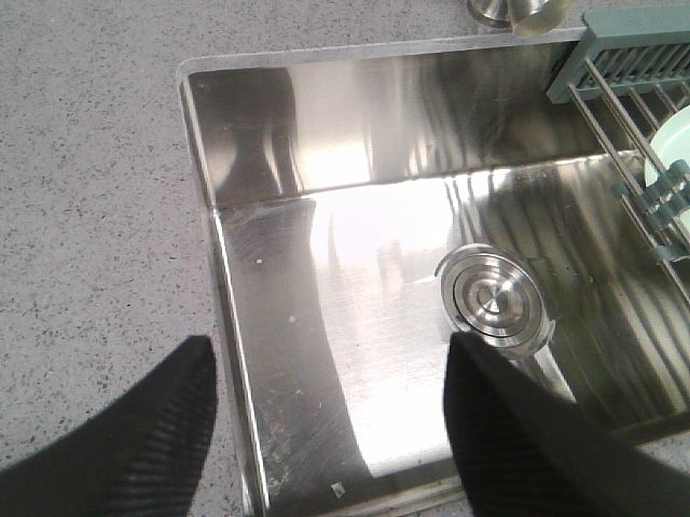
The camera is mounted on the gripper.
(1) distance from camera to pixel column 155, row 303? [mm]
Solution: 311
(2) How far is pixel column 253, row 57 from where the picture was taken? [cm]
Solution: 43.2
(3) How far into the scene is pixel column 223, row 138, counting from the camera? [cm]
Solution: 49.4
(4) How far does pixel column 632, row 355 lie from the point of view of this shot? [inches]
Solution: 22.5
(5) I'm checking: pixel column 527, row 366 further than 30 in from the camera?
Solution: No
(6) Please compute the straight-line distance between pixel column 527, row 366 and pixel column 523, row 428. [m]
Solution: 0.519
